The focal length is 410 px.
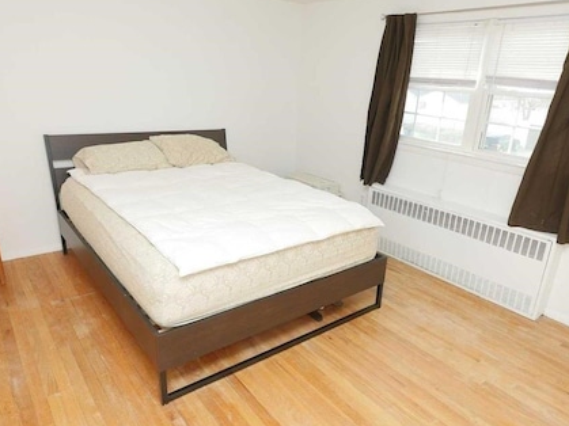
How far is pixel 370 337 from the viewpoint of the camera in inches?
98.0

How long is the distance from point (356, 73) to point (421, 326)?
2.53 meters

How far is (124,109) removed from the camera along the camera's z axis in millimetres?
3824

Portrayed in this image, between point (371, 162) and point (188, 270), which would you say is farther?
point (371, 162)

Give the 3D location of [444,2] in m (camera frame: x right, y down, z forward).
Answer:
(1.23, -1.60, 3.17)

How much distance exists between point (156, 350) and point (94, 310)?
1.13 meters

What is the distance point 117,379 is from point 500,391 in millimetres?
2005

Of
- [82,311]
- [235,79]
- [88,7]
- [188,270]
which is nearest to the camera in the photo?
[188,270]

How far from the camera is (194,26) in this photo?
13.1 ft

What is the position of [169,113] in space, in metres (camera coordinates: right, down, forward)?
(-1.03, -0.90, 4.05)

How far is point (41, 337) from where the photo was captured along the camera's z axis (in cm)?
249

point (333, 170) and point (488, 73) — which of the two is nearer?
point (488, 73)

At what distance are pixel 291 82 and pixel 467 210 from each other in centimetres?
257

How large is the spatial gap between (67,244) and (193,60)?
197 centimetres

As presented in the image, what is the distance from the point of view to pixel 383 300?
9.62 feet

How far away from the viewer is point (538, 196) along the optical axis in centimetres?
260

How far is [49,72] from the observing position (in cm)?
345

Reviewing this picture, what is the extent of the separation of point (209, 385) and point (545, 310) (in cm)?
236

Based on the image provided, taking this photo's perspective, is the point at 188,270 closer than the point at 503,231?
Yes

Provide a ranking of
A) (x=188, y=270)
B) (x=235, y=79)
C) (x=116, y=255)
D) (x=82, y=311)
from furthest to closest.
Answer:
(x=235, y=79)
(x=82, y=311)
(x=116, y=255)
(x=188, y=270)

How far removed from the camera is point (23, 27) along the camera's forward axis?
3.30 m

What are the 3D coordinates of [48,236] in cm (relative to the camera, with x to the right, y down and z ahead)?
(-195, 22, 370)

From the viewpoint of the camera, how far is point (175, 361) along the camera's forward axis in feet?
6.28
